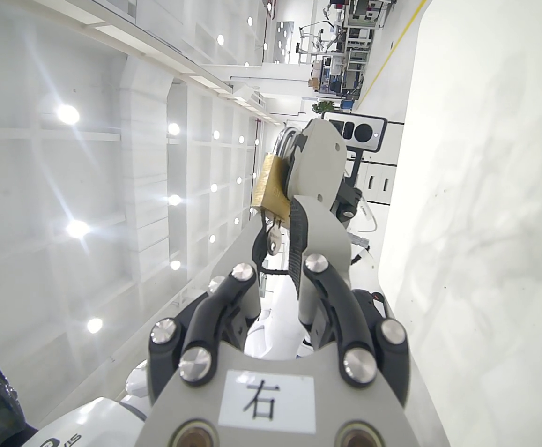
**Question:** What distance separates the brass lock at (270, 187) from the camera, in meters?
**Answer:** 0.14 m.

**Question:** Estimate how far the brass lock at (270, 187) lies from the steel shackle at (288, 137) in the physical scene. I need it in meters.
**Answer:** 0.03 m.

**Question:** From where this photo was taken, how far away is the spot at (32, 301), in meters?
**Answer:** 2.24 m.

